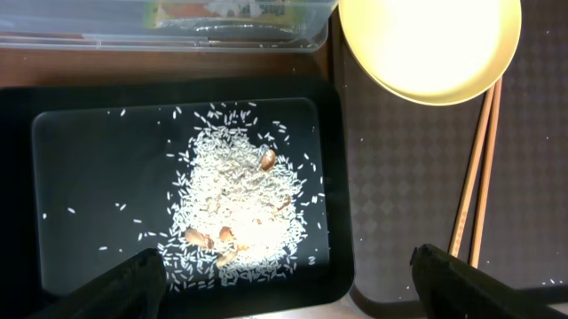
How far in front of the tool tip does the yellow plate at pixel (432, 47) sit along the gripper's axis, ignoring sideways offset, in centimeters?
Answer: About 23.8 centimeters, forward only.
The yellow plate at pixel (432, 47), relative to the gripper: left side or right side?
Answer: Pretty sure it's right.
